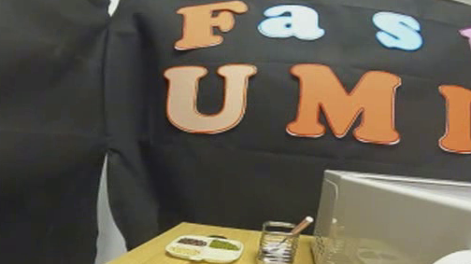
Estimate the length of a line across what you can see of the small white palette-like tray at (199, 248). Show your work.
Real span: about 17.3 cm
Edge pixels: (167, 245), (242, 252)
Apparent span = sqrt((242 - 167)^2 + (252 - 245)^2) = 75 px
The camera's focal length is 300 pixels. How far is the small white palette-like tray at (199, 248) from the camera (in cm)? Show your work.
Distance from the camera = focal length * real span / apparent span = 300 * 17.3 / 75 = 69.2 cm
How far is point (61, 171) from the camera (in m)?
0.928
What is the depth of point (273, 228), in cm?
67.7
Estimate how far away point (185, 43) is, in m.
1.048
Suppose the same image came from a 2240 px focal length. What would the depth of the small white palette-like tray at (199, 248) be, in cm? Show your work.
Distance from the camera = focal length * real span / apparent span = 2240 * 17.3 / 75 = 516.7 cm
